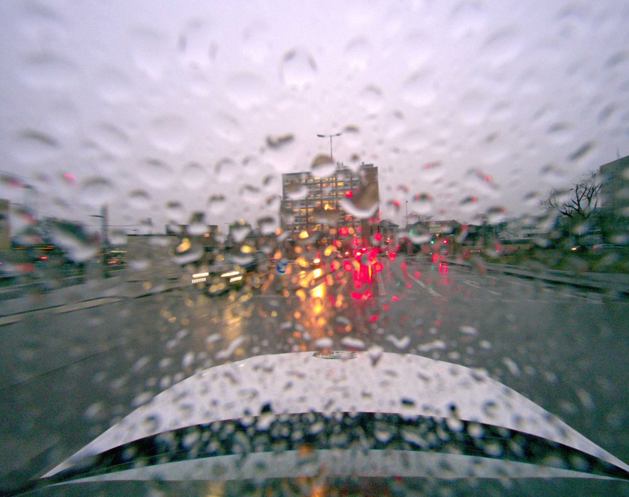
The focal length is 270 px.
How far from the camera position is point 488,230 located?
5337 cm

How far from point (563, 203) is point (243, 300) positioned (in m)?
46.4

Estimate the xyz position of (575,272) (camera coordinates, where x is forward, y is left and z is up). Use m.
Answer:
(12.82, -13.37, -1.24)

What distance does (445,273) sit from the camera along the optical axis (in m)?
39.4

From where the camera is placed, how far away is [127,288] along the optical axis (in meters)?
16.8

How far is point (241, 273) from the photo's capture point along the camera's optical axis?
11195 millimetres

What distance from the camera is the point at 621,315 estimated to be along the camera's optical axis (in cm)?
555

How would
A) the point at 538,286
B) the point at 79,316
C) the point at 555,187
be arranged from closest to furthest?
1. the point at 79,316
2. the point at 538,286
3. the point at 555,187

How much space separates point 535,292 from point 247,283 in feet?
33.6

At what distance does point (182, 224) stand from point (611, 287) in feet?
186

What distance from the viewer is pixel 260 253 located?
10534mm

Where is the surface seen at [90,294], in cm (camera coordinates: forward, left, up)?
(1162, 924, -187)

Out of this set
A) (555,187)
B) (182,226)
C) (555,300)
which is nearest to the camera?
(555,300)

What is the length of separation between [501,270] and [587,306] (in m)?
11.2

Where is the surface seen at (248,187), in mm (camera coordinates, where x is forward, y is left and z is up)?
(10203, 2445, 2250)

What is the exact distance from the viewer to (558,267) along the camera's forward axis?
49.9ft

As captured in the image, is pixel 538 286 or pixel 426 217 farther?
pixel 426 217

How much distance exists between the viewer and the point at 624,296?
7995mm

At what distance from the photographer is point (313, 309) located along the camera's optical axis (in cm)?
1038

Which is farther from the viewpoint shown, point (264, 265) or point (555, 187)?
point (555, 187)

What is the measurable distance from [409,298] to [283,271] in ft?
16.1

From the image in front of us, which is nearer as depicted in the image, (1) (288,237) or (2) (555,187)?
(1) (288,237)

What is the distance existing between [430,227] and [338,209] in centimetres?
1766
